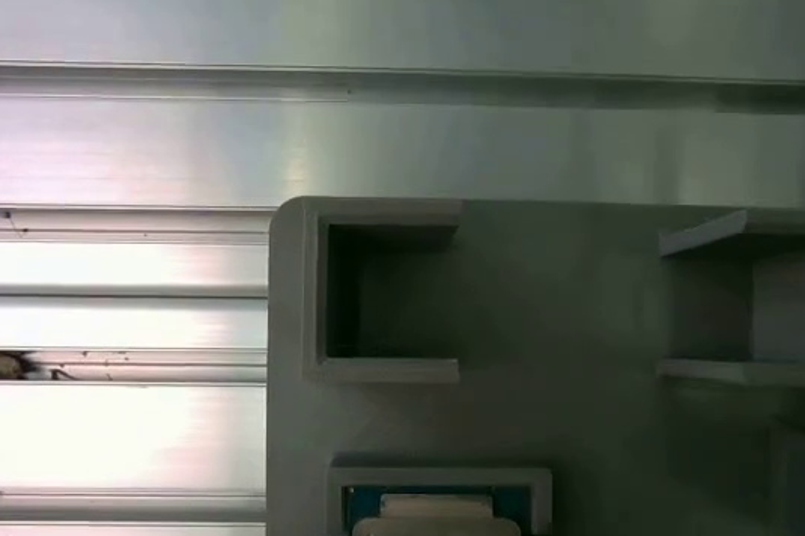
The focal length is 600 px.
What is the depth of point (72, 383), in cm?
16.6
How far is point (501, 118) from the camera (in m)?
0.167
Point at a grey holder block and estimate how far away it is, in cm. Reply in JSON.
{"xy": [774, 291], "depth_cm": 15.4}
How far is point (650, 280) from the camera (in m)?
0.163
